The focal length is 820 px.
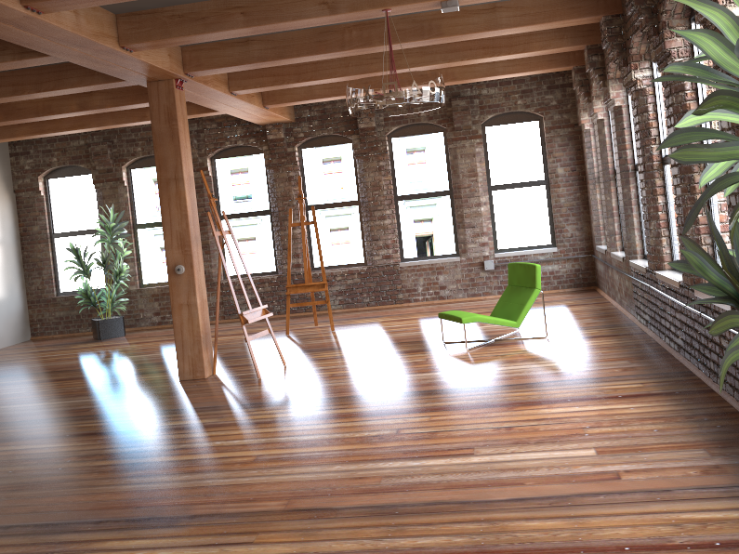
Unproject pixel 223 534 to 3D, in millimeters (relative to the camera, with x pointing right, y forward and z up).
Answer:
(-721, 4163, -1265)

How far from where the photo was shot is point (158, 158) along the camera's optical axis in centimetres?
837

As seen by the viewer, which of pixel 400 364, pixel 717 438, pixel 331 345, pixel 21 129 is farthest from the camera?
pixel 21 129

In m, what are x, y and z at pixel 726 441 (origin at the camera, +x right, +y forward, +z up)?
(2.03, 4.74, -0.93)

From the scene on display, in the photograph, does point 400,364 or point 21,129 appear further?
point 21,129

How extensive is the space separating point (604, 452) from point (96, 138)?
11.0 metres

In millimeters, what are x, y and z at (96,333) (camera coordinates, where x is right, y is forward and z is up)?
(-4258, 12930, -869)

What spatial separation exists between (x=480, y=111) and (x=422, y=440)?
8.10 metres

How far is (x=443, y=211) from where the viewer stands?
1297cm

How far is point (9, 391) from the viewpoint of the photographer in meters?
9.01

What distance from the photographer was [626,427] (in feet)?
17.1

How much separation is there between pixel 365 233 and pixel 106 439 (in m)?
7.22

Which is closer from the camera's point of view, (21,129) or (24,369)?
(24,369)

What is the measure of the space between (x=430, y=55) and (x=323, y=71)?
1261mm

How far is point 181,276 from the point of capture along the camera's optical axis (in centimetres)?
845

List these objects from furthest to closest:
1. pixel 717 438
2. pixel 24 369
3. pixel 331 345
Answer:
1. pixel 24 369
2. pixel 331 345
3. pixel 717 438

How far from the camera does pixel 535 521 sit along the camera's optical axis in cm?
390

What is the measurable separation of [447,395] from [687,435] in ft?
6.90

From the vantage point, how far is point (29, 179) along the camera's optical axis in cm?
1374

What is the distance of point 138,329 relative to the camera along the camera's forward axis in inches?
539

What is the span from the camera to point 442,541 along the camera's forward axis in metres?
3.78

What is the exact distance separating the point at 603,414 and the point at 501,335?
368 cm
